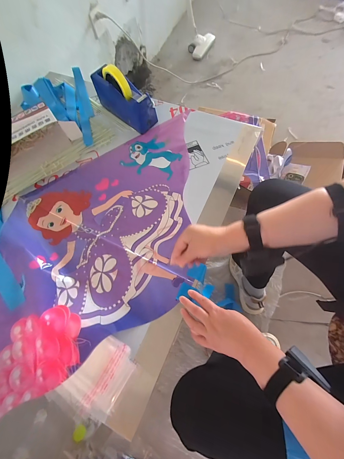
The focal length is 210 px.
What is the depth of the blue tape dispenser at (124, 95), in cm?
61.6
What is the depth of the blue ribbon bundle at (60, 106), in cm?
67.1
